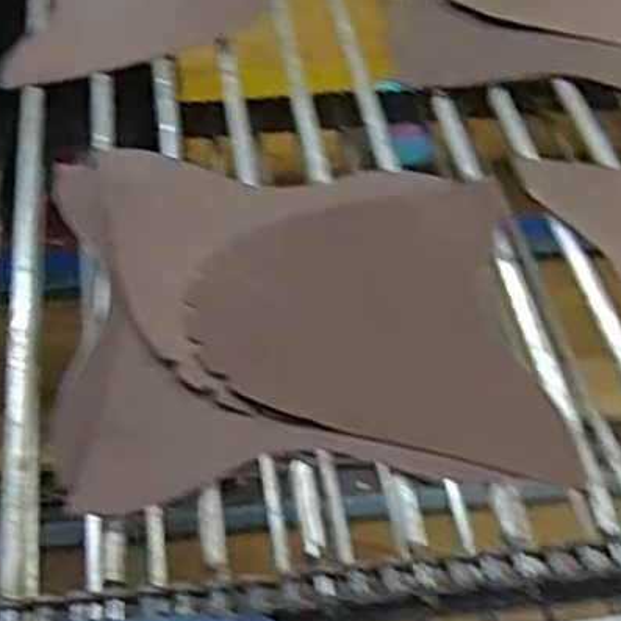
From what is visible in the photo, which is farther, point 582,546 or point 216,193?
point 216,193

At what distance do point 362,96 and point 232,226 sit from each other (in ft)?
0.665

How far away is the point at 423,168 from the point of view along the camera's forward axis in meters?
0.747

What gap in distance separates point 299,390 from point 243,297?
3.02 inches

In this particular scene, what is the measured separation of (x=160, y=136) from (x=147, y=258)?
0.146m

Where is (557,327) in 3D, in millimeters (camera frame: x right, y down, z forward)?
(170, 12, 652)

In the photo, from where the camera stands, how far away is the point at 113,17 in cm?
85.2

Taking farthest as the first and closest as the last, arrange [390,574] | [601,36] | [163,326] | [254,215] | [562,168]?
[601,36], [562,168], [254,215], [163,326], [390,574]

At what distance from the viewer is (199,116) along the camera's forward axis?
77.5cm

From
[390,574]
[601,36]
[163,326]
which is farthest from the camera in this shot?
[601,36]

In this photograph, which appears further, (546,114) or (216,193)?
(546,114)

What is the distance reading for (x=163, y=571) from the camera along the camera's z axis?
505mm

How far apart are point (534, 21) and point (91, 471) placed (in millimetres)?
607

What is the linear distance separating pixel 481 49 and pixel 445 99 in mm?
75

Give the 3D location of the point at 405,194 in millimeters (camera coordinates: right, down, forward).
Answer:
(72, -89, 714)

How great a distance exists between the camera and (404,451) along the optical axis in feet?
1.887

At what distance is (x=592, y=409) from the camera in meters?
0.601

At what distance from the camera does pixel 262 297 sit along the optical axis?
2.053ft

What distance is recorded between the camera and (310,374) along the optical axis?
60.4 centimetres

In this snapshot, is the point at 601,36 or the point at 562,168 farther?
the point at 601,36

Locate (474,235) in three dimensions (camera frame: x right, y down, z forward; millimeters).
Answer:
(121, -56, 696)

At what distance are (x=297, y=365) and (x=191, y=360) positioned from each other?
71mm

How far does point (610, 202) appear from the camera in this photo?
2.366 feet
